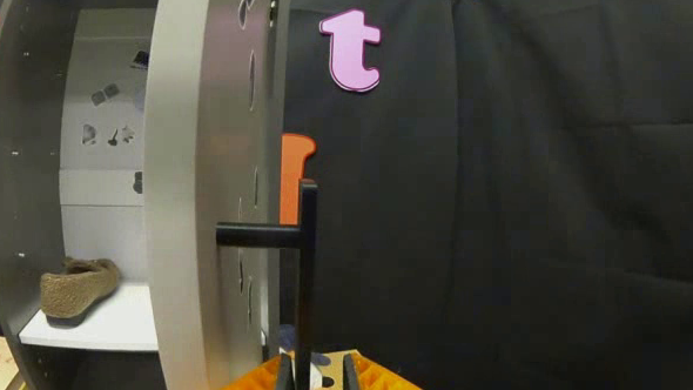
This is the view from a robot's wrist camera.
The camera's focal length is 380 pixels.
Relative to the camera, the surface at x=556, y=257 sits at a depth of 85cm.
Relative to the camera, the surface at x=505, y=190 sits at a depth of 100cm.
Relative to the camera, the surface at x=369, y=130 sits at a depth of 98cm.
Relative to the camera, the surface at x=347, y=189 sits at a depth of 97cm.
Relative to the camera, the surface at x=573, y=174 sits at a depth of 82cm.
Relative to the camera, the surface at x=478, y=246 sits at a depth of 106cm.
